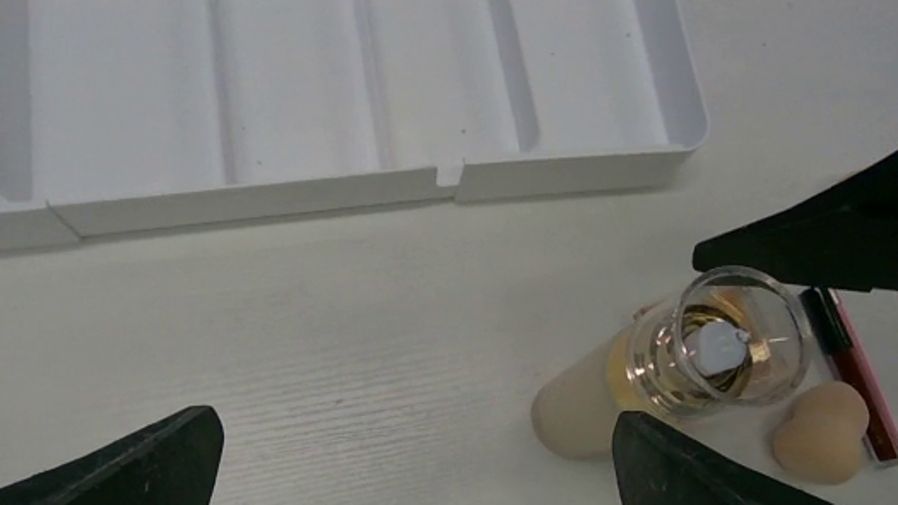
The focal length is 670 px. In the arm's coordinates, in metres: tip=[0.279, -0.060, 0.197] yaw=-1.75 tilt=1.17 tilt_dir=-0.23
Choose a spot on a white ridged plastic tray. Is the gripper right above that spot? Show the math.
White ridged plastic tray: pixel (130, 77)
Going straight down, the gripper lands at: (385, 487)
Gap right in the picture ≈ -0.144 m
Gap up in the picture ≈ 0.212 m
Picture right, in the arm's axes = (cos(yaw), sin(yaw)) = (cos(-1.75), sin(-1.75)) = (-0.178, -0.984)
Picture up, in the arm's axes = (-sin(yaw), cos(yaw)) = (0.984, -0.178)
Move = gap right × picture right + gap up × picture up = -0.144 × (-0.178, -0.984) + 0.212 × (0.984, -0.178) = (0.234, 0.104) m
Goal = tip + move = (0.279, -0.060) + (0.234, 0.104) = (0.513, 0.044) m
Length of the move = √(0.234² + 0.104²) = 0.256 m
Lined up (within 0.02 m)? 0.256 ≥ 0.02, so no
